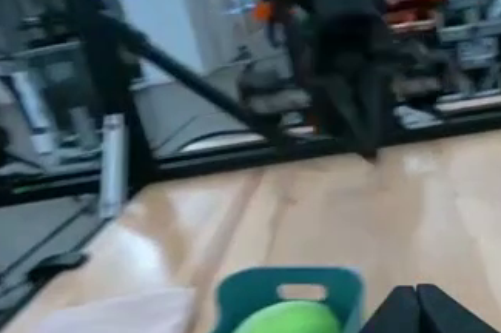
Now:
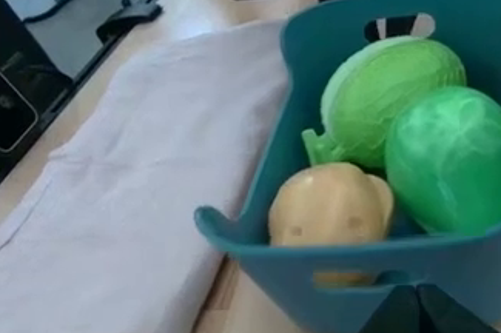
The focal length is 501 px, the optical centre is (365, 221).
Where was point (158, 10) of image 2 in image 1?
[83, 258]
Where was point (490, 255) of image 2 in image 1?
out of view
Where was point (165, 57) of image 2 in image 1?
[77, 318]
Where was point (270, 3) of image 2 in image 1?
[181, 259]
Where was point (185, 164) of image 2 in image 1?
out of view
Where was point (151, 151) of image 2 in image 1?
out of view
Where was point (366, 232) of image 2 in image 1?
out of view
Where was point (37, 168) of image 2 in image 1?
out of view
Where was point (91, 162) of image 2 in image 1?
out of view
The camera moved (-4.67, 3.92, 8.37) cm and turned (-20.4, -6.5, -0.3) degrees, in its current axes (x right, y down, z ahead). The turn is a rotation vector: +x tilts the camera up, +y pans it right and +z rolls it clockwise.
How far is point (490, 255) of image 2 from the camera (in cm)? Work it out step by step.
Same point in image 1: out of view, so can't triangulate
Depth by eye ≈ 13.0 cm
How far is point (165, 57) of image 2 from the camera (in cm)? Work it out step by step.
Same point in image 1: (77, 318)
Lens distortion: small
Corrected for the turn = (77, 318) rotated by (20.4, 6.5, 0.3) degrees = (150, 136)
Parallax in y = 136 − 57 = 79 px
Pixels from centre = 136 − 221 = -85 px
Depth = (focal length × move down − pixels from centre × move ahead) ÷ parallax = (501 × 3.92 − (-85) × 8.37) ÷ 79 = (1963.92 − (-711.45)) ÷ 79 = 2675.37 ÷ 79 = 33.9 cm
